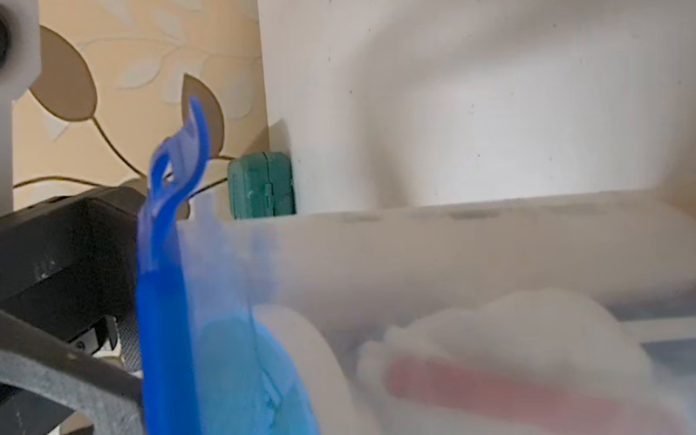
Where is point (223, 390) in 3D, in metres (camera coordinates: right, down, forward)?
(-0.022, 0.028, 0.097)

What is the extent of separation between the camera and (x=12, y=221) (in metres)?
0.190

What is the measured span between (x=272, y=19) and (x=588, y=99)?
486mm

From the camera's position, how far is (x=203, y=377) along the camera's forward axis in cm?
9.7

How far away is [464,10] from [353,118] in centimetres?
15.0

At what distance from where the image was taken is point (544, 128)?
0.223m

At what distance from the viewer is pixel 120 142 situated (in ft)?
2.476

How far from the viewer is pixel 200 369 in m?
0.097

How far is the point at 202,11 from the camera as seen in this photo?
2.568ft

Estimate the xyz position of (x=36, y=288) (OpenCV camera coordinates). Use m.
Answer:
(-0.114, 0.024, 0.196)

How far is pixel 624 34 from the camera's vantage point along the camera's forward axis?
7.42 inches

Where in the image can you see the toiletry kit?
[531, 370]

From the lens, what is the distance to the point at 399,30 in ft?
1.082
